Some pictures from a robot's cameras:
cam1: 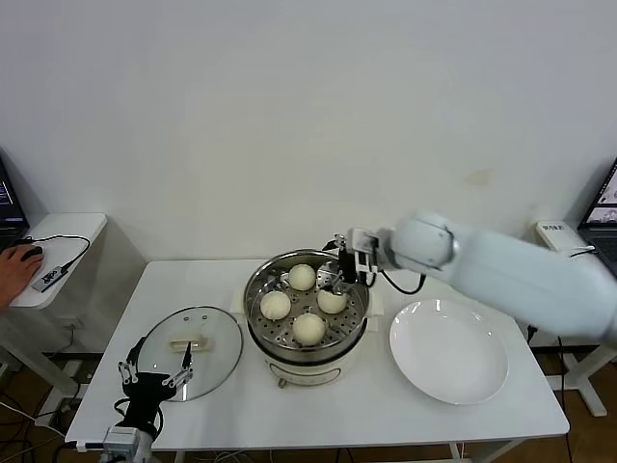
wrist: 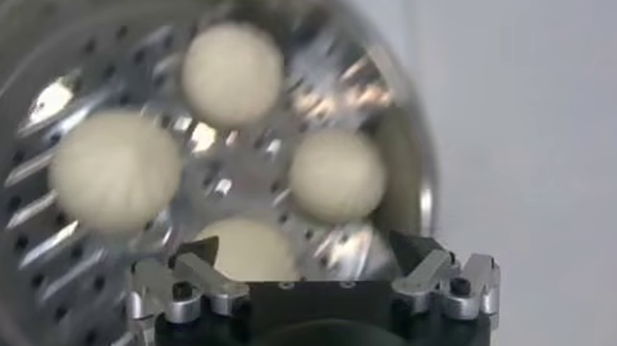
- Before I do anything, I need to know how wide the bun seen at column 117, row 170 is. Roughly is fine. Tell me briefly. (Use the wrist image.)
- Looks like 0.07 metres.
